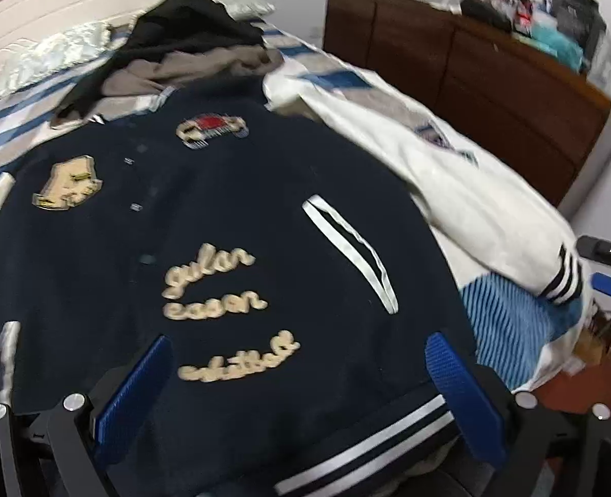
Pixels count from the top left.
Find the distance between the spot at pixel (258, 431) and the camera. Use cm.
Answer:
Around 17.8 cm
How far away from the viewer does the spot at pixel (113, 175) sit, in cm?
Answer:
Around 38.6 cm
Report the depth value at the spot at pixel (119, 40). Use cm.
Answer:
Around 110.5 cm
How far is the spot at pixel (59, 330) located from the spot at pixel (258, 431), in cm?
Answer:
Around 20.1 cm
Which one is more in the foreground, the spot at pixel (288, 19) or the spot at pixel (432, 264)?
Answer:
The spot at pixel (432, 264)
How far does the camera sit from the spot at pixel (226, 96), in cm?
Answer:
Around 50.0 cm
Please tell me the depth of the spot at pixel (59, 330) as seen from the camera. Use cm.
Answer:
Around 21.5 cm
